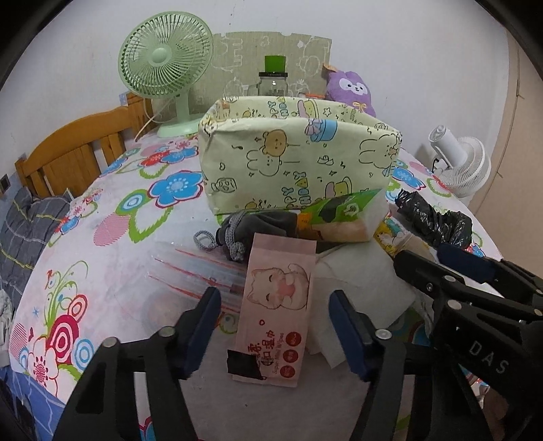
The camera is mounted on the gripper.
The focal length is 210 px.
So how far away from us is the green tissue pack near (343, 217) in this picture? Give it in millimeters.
That's 142 millimeters.
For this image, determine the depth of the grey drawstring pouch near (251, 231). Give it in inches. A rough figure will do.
Approximately 5 inches.
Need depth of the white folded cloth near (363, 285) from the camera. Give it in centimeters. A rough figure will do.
It's about 13 centimeters away.
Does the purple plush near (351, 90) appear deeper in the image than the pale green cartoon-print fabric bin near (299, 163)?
yes
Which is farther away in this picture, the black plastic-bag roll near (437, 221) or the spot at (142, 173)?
The spot at (142, 173) is the farther one.
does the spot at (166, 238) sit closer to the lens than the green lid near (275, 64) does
yes
